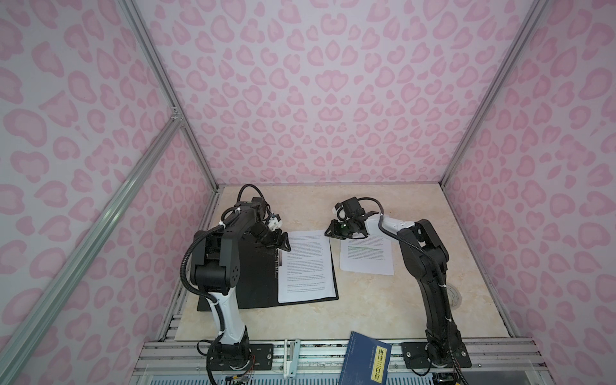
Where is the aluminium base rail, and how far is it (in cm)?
(505, 361), 74.3 cm
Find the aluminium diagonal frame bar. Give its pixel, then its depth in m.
(73, 267), 0.519 m
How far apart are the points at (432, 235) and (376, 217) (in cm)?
18.8
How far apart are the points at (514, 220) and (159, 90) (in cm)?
134.2
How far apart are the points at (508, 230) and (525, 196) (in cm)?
13.5
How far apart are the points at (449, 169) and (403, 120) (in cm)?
39.0
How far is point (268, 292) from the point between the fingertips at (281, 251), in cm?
15.5
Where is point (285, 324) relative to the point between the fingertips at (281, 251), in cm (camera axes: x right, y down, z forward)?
3.2, 22.5, -12.2
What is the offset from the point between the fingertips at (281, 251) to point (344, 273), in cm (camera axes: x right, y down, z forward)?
24.6, 8.7, 0.2
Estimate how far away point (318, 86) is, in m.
0.90
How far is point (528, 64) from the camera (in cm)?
76.9
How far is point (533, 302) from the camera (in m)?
0.78
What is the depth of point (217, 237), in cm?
55.8
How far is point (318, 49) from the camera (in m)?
0.81
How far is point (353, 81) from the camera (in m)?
0.89
